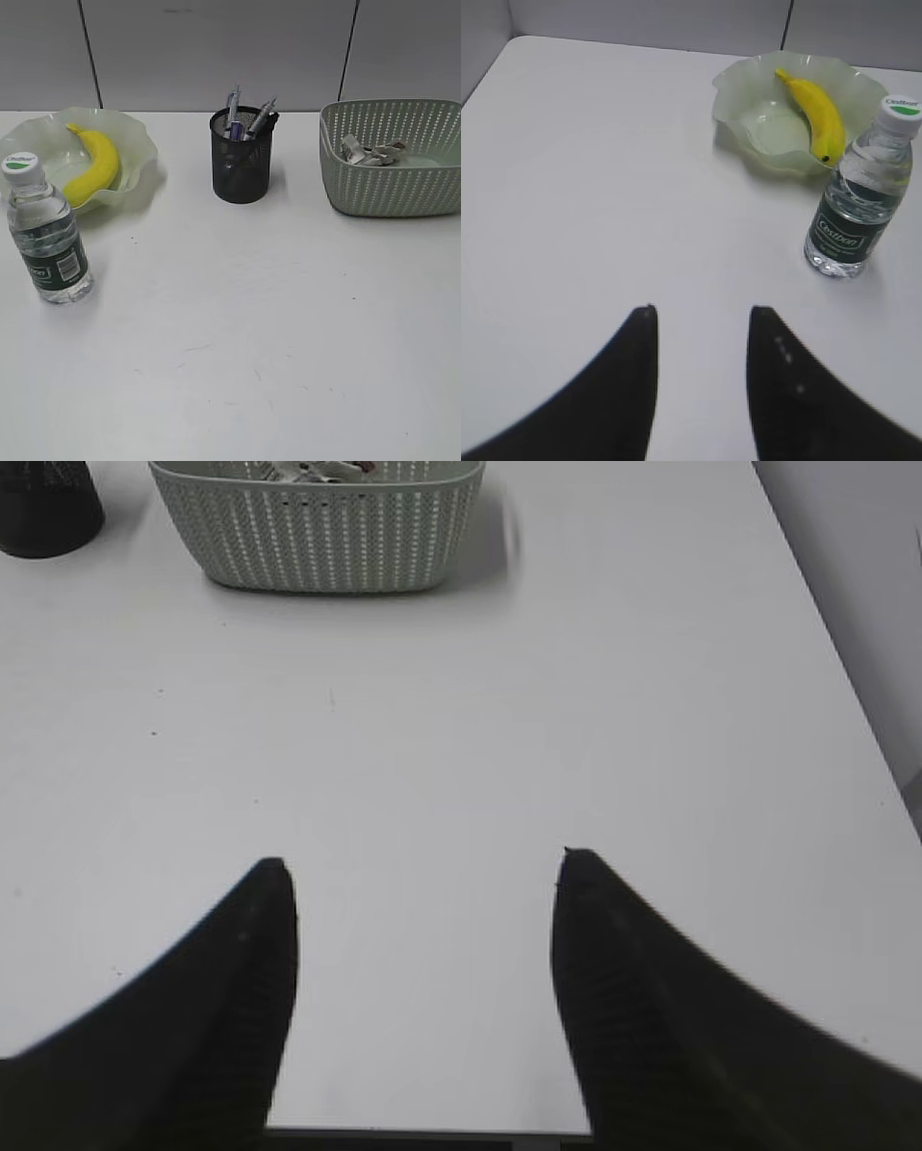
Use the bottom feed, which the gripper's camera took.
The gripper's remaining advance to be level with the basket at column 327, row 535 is 15 inches.
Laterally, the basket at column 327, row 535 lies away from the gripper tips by 2 inches to the left.
